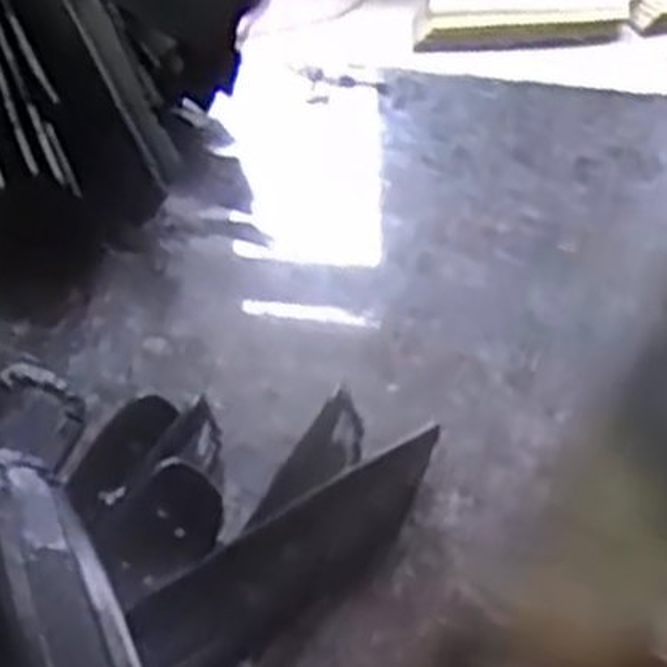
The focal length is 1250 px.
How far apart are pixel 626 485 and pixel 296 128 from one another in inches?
12.67

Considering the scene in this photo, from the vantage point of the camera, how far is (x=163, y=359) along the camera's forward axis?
1.133 ft

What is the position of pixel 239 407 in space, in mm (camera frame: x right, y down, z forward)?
(-25, 19, 332)

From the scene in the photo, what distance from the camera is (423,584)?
28.9 cm

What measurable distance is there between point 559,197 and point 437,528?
0.429 feet

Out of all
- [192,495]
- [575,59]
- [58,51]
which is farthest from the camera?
[575,59]

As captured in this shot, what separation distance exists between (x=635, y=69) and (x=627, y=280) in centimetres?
16.3

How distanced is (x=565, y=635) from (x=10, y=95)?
274 mm

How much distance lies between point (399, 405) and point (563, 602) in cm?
19.2

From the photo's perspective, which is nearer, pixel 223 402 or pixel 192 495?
pixel 192 495

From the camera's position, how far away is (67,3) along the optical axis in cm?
39.3

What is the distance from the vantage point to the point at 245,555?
0.28 metres

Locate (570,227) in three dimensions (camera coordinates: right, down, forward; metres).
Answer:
(0.072, -0.032, 0.377)

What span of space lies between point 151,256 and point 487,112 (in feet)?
0.41

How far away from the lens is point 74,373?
1.129 ft

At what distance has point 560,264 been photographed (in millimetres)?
367

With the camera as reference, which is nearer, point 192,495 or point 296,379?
point 192,495

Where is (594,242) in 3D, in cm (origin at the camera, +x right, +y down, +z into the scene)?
(7.8, -2.7, 37.2)

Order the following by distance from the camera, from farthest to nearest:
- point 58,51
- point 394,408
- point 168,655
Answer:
1. point 58,51
2. point 394,408
3. point 168,655

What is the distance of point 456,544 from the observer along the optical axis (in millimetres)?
298

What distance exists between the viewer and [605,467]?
145 millimetres

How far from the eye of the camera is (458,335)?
0.35 m

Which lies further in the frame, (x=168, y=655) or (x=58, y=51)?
(x=58, y=51)
